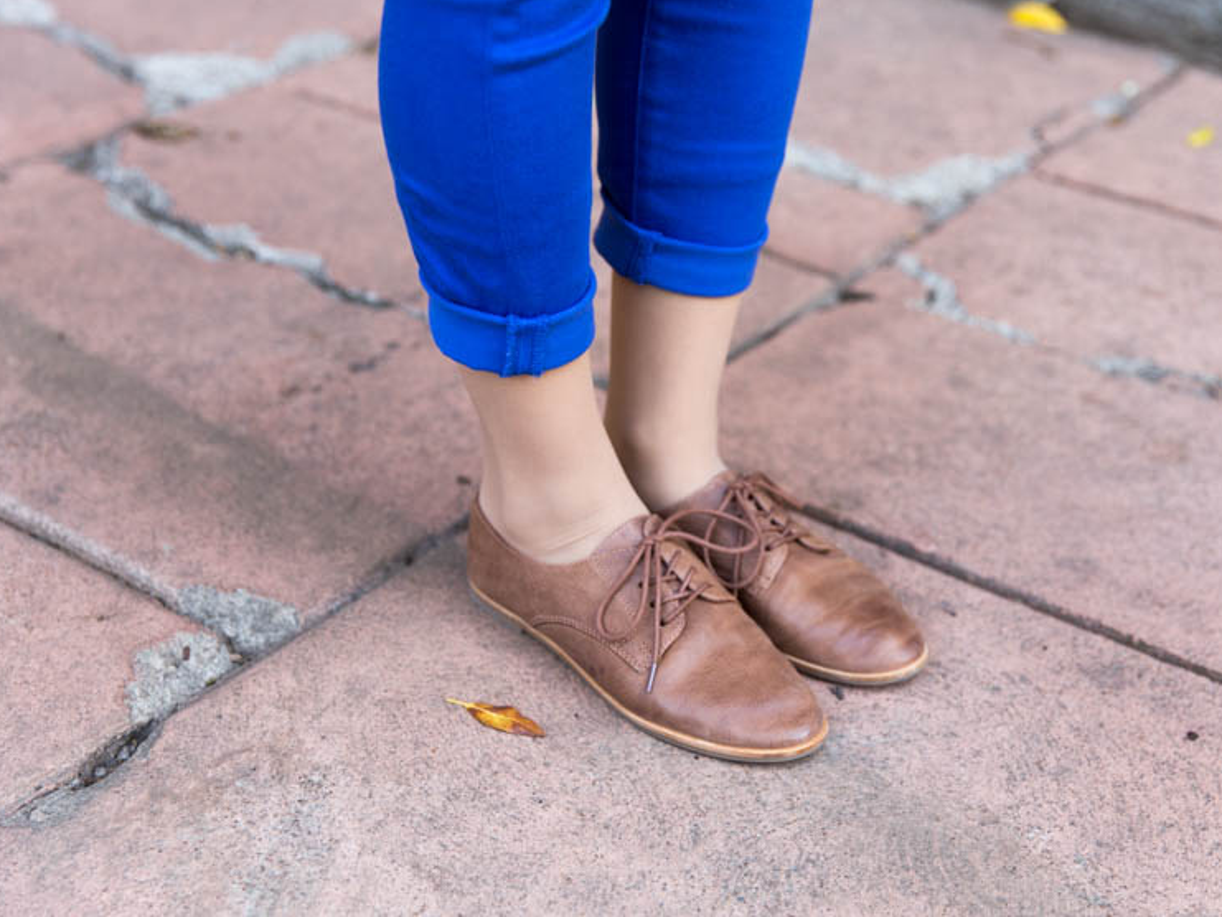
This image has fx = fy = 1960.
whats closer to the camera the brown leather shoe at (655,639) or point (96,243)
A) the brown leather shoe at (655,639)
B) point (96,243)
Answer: A
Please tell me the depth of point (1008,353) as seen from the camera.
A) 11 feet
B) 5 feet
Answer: B
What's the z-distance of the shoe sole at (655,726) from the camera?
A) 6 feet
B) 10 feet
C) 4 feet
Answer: C
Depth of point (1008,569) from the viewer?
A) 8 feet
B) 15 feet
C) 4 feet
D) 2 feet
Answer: C
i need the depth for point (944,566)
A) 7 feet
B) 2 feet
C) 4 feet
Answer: C
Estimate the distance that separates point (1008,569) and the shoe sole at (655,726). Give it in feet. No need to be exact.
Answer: 1 foot.
